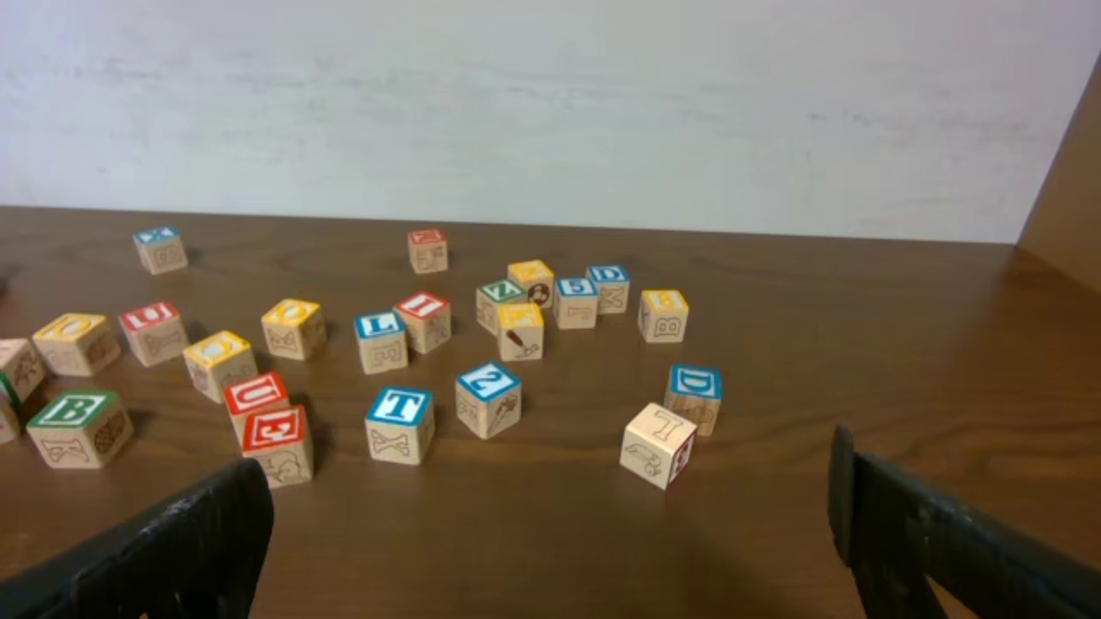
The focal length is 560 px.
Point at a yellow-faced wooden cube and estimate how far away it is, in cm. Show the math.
Position in the image: (663, 306)
Edge pixels: (664, 291), (664, 341)
Apparent size = 341 - 291 = 50 px
Physical size ≈ 3.9 cm
Distance = focal length · physical size / apparent size = 560 · 3.9 / 50 = 43.7 cm
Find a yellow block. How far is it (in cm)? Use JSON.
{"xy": [224, 344], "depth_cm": 35.5}
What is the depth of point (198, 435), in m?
0.33
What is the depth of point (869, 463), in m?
0.09
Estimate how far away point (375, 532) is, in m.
0.28
